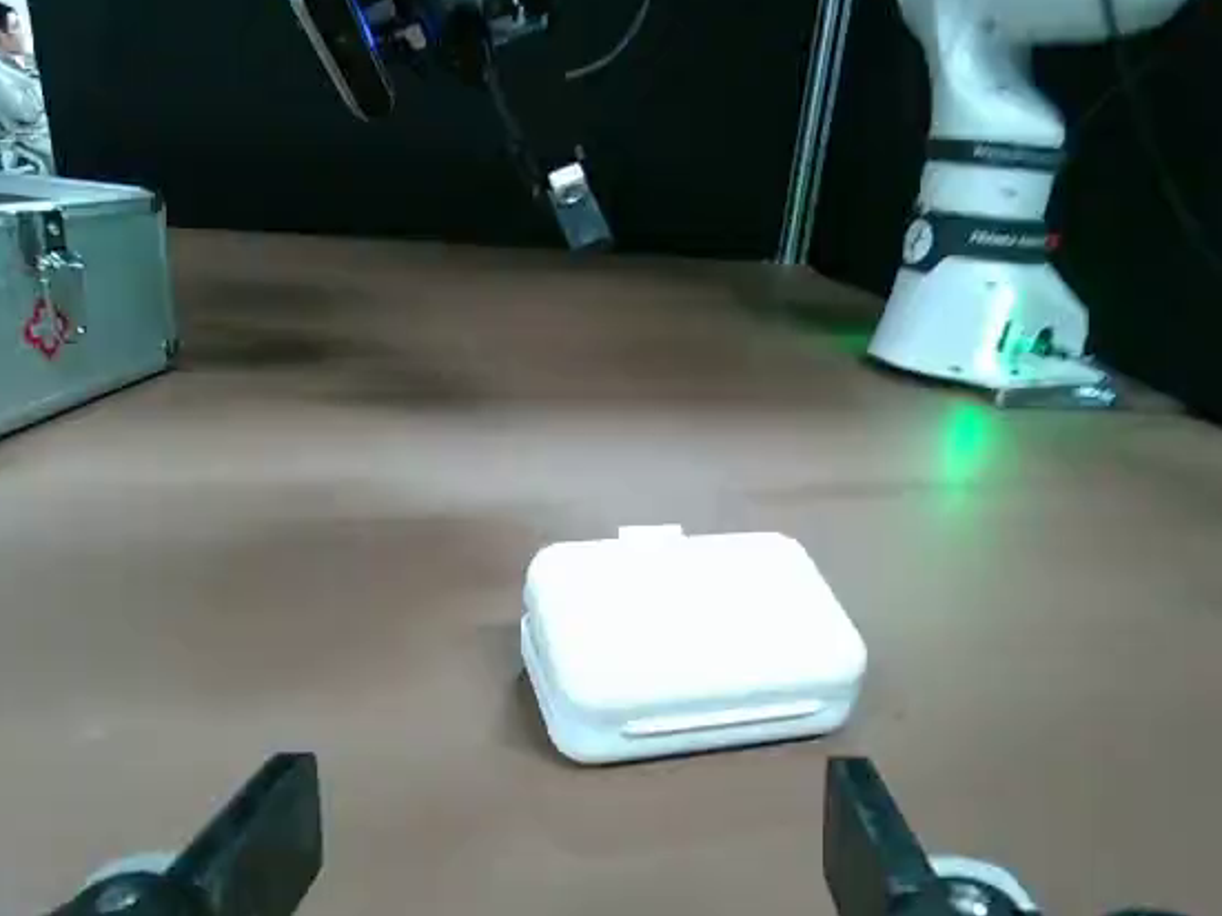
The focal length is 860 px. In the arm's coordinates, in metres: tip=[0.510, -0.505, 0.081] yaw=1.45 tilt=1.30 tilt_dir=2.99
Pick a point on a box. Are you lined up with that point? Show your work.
Box: pixel (690, 637)
Where the gripper would land if it went straight down: below the image
Error right in the image ~ 0.033 m
Error up in the image ~ 0.114 m
Image right, in the arm's axes = (cos(yaw), sin(yaw)) = (cos(1.45), sin(1.45)) = (0.121, 0.993)
Image up, in the arm's axes = (-sin(yaw), cos(yaw)) = (-0.993, 0.121)
Move = error right * image right + error up * image up = 0.033 * (0.121, 0.993) + 0.114 * (-0.993, 0.121) = (-0.109, 0.047) m
Target = tip + move = (0.510, -0.505) + (-0.109, 0.047) = (0.401, -0.458) m
Distance to move = sqrt((-0.109)**2 + 0.047**2) = 0.119 m
Lined up (within 0.02 m)? 0.119 >= 0.02, so no
